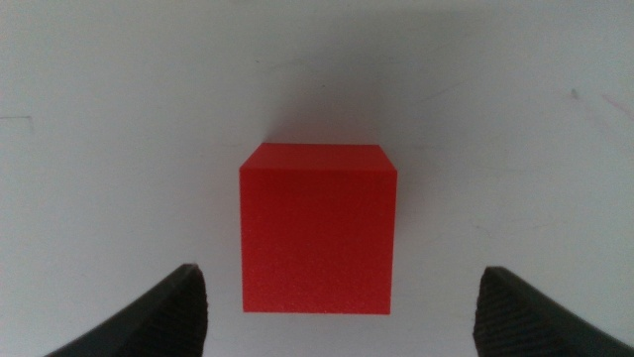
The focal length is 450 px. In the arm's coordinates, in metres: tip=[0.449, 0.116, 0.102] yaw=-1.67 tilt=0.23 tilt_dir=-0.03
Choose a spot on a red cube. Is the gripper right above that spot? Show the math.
Red cube: at (318, 188)
Going straight down, the gripper lands at: (336, 273)
Error right in the image ≈ -0.006 m
Error up in the image ≈ 0.028 m
Image right, in the arm's axes = (cos(yaw), sin(yaw)) = (cos(-1.67), sin(-1.67)) = (-0.099, -0.995)
Image up, in the arm's axes = (-sin(yaw), cos(yaw)) = (0.995, -0.099)
Move = error right * image right + error up * image up = -0.006 * (-0.099, -0.995) + 0.028 * (0.995, -0.099) = (0.028, 0.003) m
New position = tip + move = (0.449, 0.116) + (0.028, 0.003) = (0.477, 0.119) m
Length of the move = sqrt(0.028^2 + 0.003^2) = 0.028 m
Lined up (within 0.02 m)? 0.028 >= 0.02, so no
